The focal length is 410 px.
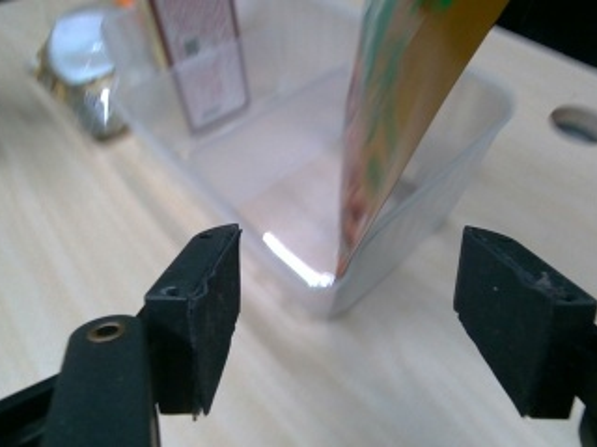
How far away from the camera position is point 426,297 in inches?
9.35

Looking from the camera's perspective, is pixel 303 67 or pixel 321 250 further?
pixel 303 67

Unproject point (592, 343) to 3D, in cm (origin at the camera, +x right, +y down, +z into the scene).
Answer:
(4.8, 2.0, 6.5)

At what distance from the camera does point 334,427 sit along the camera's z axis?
19.6 cm

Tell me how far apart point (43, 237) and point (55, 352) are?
3.41 inches

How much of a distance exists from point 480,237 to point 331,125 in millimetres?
232

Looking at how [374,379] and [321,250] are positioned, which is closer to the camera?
[374,379]

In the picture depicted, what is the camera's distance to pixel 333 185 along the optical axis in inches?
11.48

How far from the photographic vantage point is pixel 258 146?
26.0 centimetres

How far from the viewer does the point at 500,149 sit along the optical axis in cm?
31.2

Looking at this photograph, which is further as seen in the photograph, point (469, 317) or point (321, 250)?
point (321, 250)

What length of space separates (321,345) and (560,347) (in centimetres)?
16.5

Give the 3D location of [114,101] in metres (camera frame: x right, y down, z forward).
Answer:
(-0.123, -0.082, 0.275)

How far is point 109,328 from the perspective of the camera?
67mm

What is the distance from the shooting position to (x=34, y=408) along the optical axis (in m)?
0.061

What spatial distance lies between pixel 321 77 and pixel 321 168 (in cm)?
6.6

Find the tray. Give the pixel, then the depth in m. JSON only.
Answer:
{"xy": [474, 120], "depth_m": 0.241}

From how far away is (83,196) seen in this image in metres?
0.294
